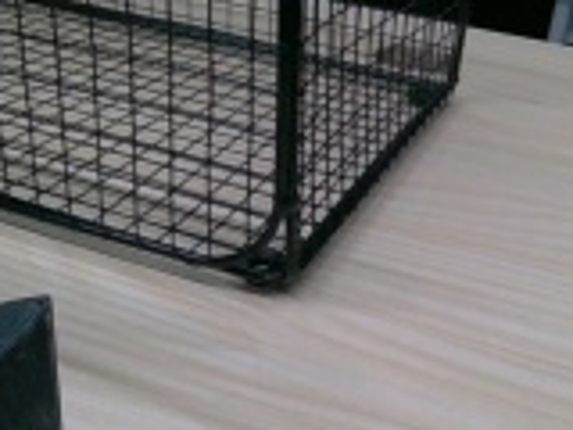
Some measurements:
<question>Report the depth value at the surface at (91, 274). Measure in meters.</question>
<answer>0.26 m.</answer>
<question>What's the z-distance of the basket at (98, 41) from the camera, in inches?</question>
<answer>18 in.</answer>
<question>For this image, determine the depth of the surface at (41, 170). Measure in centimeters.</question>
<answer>32 cm.</answer>
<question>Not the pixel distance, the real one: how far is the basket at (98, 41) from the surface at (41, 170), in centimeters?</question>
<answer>16 cm.</answer>
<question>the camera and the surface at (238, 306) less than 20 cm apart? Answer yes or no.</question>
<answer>No.</answer>
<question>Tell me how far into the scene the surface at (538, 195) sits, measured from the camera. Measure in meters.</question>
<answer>0.33 m.</answer>
